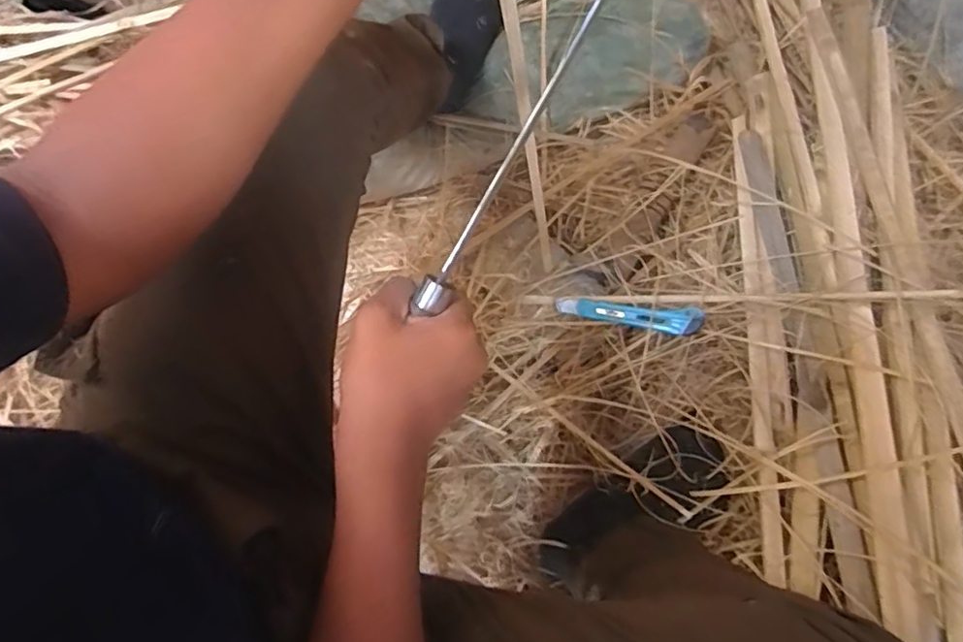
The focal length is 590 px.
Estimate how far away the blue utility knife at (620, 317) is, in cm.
69.4
